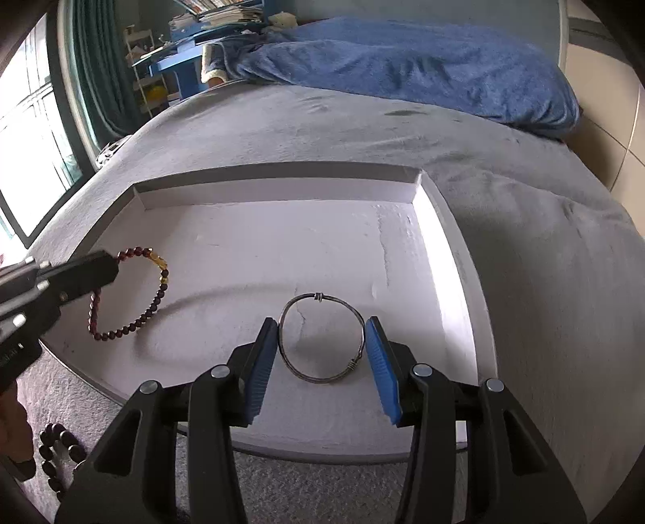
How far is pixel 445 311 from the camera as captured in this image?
0.130 meters

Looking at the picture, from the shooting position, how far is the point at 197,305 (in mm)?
147

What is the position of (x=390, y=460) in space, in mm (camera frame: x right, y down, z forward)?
(26, 70, 66)

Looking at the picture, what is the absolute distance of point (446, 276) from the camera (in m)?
0.135

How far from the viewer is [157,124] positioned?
445 millimetres

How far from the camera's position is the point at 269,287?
154 millimetres

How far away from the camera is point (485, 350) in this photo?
8.7 centimetres

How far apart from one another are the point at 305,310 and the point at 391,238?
0.271 ft

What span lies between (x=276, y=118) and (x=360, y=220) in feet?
1.117

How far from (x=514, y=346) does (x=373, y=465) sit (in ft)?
0.363

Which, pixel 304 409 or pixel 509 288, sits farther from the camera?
pixel 509 288

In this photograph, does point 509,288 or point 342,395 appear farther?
point 509,288

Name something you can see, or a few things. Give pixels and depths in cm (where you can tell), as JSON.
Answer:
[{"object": "tray", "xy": [452, 242], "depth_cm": 13.3}, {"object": "half-hidden bead bracelet", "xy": [133, 298]}, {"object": "wire bangle", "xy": [321, 298]}]

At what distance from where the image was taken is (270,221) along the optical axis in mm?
195

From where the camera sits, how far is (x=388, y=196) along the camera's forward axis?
7.78 inches

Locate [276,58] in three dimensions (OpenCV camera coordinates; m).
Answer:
(-0.151, -0.730, 0.646)

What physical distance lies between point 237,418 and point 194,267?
133 mm
